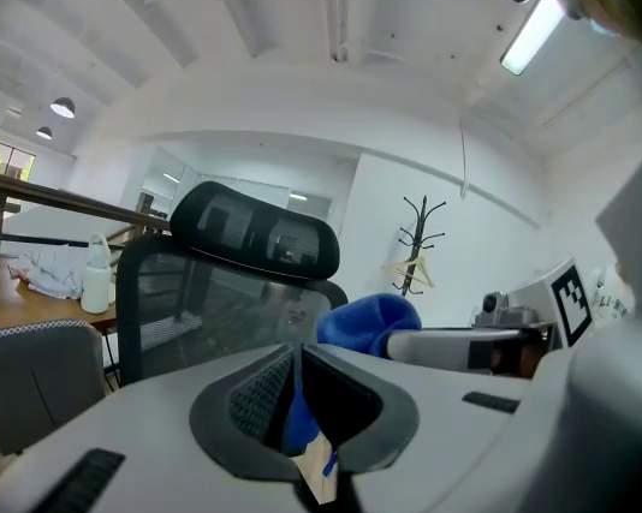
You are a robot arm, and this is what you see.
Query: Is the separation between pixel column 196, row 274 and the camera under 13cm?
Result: no
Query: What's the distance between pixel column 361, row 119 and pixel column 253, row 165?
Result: Just about 256.1cm.
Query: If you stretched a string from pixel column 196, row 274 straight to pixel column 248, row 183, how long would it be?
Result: Around 386.1cm.
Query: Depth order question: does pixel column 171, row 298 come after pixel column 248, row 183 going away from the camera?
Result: no
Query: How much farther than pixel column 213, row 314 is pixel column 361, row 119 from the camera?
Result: Pixel column 361, row 119 sits 122.2cm further back.
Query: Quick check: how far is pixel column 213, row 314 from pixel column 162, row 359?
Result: That's roughly 13.9cm.
